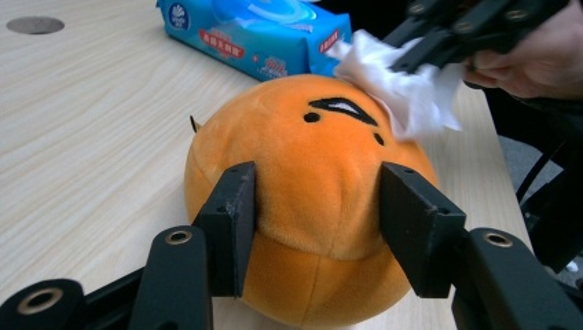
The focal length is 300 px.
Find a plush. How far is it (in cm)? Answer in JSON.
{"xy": [304, 125], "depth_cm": 10.2}
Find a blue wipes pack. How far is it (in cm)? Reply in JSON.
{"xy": [270, 37], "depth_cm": 28.5}
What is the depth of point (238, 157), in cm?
10.7
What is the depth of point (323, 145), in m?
0.097
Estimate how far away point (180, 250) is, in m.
0.062
